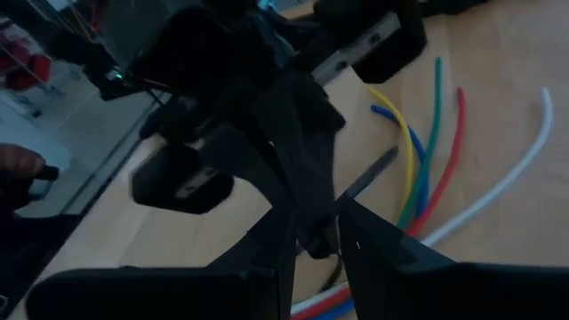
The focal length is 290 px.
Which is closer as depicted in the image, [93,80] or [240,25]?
[240,25]

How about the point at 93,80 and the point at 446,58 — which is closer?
the point at 446,58

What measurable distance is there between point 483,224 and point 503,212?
0.56 inches

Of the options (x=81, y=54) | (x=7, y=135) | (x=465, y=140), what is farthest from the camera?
(x=7, y=135)

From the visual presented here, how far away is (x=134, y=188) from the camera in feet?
0.605

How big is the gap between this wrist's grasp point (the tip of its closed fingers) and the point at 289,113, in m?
0.060

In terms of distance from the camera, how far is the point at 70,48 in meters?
0.619

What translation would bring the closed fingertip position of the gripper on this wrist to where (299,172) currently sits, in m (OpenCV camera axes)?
(-0.005, -0.013, 0.038)

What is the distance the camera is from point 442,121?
0.235 metres

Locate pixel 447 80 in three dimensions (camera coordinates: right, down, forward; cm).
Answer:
(14.7, -7.4, 26.3)

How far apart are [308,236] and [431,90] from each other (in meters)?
0.201

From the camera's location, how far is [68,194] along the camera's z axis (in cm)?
187.9

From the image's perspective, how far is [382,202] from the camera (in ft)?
0.691

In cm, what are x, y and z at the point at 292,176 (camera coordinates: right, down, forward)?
(0.3, 0.8, 14.8)

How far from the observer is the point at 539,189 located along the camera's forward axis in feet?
0.562

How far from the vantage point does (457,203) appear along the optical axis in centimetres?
18.7

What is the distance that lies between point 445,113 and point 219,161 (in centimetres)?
19.2

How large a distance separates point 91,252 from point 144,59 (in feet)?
0.949

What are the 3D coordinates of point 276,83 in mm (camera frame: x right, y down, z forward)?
(-6, -41, 153)

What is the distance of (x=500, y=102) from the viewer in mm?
223

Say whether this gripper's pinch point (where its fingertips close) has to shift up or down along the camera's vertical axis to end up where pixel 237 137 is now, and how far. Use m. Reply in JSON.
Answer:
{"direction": "up", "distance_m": 0.031}

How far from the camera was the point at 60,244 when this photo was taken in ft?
1.199

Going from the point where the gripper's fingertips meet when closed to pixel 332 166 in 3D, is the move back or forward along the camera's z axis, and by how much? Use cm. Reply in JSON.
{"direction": "forward", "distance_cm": 4.8}

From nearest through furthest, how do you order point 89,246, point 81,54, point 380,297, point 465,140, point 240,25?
point 380,297, point 240,25, point 465,140, point 89,246, point 81,54

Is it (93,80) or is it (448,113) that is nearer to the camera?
(448,113)

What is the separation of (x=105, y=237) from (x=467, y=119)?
0.384 meters

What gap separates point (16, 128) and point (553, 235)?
282.8cm
